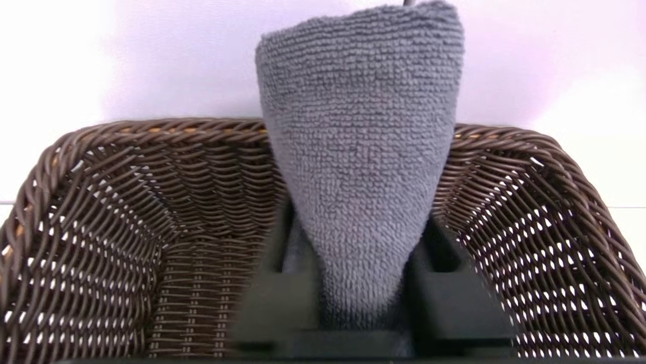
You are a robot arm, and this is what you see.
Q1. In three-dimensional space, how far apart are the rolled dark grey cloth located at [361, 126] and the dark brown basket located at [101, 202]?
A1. Close to 0.181 m.

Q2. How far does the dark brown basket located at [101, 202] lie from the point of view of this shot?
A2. Somewhere near 0.187 m.

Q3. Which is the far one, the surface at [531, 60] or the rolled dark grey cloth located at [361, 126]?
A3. The farther one is the surface at [531, 60].

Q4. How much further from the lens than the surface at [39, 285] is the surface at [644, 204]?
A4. Roughly 0.157 m.

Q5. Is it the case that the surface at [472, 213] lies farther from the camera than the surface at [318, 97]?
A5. yes

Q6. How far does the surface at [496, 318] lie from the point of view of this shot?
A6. Roughly 0.067 m.

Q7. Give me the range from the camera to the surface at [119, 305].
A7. It's 0.196 m away.

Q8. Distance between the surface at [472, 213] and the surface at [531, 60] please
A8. Roughly 0.112 m.

